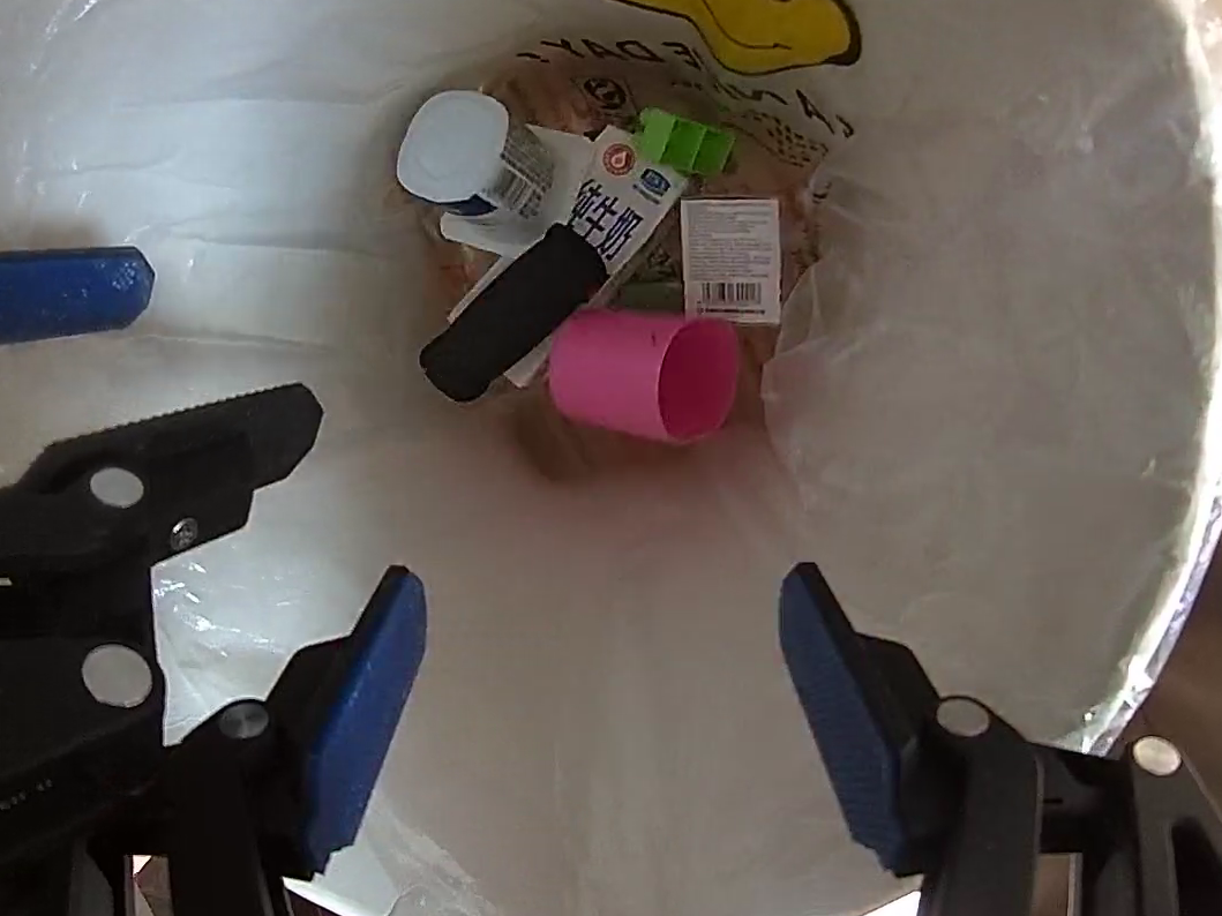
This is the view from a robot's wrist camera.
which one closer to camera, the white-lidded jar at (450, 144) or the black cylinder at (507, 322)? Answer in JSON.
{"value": "white-lidded jar"}

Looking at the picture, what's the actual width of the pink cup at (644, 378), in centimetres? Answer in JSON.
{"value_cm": 5.0}

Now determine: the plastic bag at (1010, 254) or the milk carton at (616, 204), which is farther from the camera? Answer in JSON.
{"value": "milk carton"}

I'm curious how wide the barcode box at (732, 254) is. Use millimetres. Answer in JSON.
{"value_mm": 42}

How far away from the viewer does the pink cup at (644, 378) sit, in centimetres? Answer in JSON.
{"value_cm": 27.5}

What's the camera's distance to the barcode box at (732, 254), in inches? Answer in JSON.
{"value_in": 11.5}

